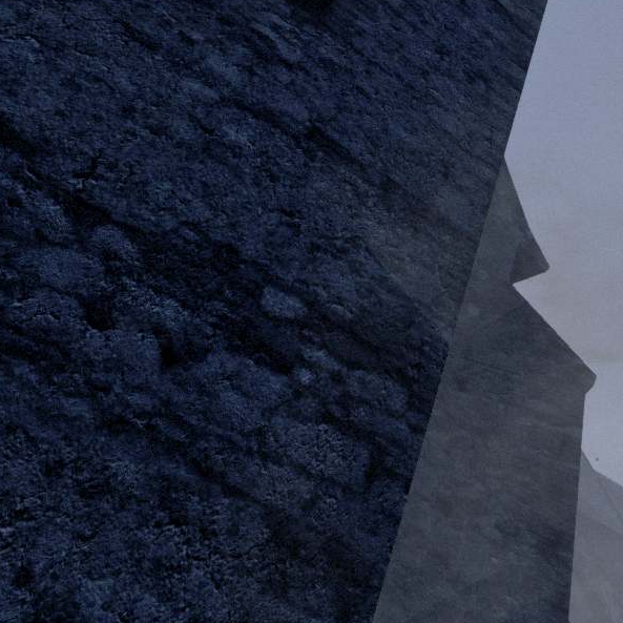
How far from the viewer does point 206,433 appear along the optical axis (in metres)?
1.34

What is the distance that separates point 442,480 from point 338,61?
442cm

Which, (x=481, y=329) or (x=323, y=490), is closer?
(x=323, y=490)

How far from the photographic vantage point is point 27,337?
48.3 inches

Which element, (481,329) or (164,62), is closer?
(164,62)

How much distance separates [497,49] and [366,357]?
2832mm

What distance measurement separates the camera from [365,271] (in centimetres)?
178

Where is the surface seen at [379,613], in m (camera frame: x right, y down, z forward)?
(0.73, 3.23, 3.66)

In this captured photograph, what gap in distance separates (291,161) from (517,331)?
4.37 metres

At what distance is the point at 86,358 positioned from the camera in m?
1.27

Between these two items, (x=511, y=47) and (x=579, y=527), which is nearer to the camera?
(x=511, y=47)

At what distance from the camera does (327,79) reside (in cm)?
203

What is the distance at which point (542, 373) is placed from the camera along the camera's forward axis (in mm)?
4416

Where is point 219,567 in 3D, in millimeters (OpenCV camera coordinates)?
(-343, 948, 1248)

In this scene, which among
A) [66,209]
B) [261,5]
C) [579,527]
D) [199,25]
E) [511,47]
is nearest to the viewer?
[66,209]

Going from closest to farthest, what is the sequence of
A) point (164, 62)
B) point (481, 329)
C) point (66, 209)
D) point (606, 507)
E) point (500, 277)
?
1. point (66, 209)
2. point (164, 62)
3. point (481, 329)
4. point (500, 277)
5. point (606, 507)

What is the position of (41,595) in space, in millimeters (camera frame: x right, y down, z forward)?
(-868, 911, 1073)

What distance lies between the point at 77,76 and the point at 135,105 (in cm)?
27

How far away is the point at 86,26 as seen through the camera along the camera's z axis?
1605 millimetres

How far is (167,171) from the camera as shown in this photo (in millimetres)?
1558

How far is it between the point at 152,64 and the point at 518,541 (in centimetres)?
522

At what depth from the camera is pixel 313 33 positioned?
6.87ft

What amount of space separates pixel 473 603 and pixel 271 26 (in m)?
5.32
